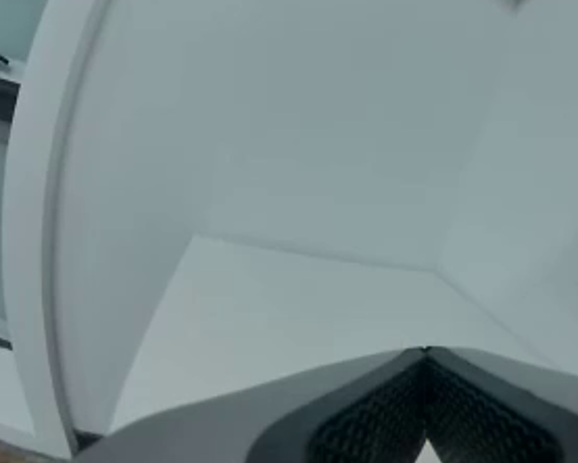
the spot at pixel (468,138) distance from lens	71cm.
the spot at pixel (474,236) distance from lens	66cm.
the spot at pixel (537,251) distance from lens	47cm.
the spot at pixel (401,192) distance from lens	74cm.
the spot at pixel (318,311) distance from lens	52cm.
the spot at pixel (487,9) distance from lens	60cm.
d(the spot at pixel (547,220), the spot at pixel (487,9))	62cm.
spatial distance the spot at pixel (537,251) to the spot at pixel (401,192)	36cm.
